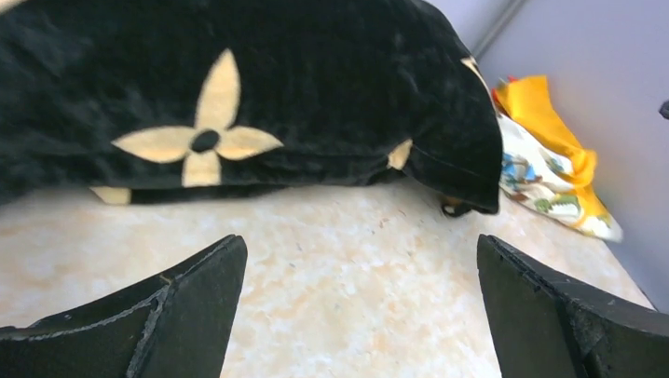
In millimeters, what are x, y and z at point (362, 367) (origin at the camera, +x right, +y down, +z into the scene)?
(30, 187, 418)

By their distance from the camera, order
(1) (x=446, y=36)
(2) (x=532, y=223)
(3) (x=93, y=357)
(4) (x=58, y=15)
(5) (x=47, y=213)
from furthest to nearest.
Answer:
(2) (x=532, y=223) > (1) (x=446, y=36) > (5) (x=47, y=213) > (4) (x=58, y=15) > (3) (x=93, y=357)

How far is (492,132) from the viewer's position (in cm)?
51.3

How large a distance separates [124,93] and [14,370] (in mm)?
323

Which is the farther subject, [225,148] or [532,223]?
[532,223]

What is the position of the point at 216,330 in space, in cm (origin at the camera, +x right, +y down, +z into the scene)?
(-3.5, 4.3, 12.2)

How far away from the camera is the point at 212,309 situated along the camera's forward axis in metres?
0.12

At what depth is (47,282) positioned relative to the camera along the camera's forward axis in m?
0.36

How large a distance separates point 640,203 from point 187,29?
2.721 ft

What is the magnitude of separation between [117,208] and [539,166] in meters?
0.61

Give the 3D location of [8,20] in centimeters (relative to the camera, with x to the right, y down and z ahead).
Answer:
(-22.4, -11.7, 29.1)

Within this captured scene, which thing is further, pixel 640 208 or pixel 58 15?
pixel 640 208

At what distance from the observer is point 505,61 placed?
94.2 cm

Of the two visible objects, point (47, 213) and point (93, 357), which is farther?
point (47, 213)

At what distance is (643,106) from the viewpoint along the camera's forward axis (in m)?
0.71

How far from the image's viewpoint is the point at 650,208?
2.361ft

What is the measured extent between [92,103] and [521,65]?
88.2 cm

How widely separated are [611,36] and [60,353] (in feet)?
3.13

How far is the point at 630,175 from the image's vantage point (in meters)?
0.74

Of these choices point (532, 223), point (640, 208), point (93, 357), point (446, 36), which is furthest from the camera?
point (640, 208)

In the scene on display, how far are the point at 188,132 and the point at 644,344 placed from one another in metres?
0.37

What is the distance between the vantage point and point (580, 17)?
78.9cm

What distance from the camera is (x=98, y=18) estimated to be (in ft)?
1.03
